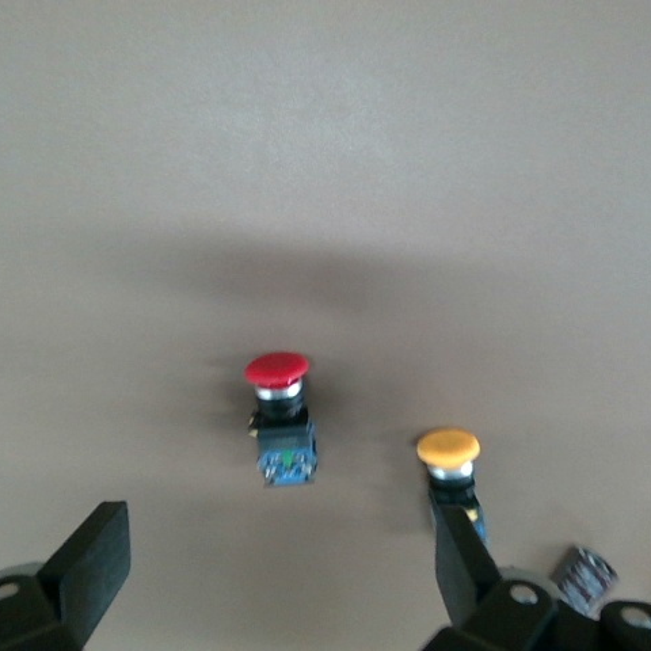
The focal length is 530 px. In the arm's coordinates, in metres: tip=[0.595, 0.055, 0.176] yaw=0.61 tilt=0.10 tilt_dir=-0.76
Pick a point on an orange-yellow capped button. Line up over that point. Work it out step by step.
Orange-yellow capped button: at (448, 455)
Spot straight below the gripper: (296, 374)
Error right in the picture ≈ 0.093 m
Error up in the picture ≈ -0.053 m
Picture right, in the arm's axes = (cos(yaw), sin(yaw)) = (cos(0.61), sin(0.61)) = (0.820, 0.573)
Picture up, in the arm's axes = (-sin(yaw), cos(yaw)) = (-0.573, 0.820)
Move = error right × picture right + error up × picture up = 0.093 × (0.820, 0.573) + (-0.053) × (-0.573, 0.820) = (0.107, 0.010) m
Goal = tip + move = (0.595, 0.055) + (0.107, 0.010) = (0.702, 0.065) m
Length of the move = √(0.107² + 0.010²) = 0.107 m
Lined up to begin with (within 0.02 m)? 0.107 ≥ 0.02, so no
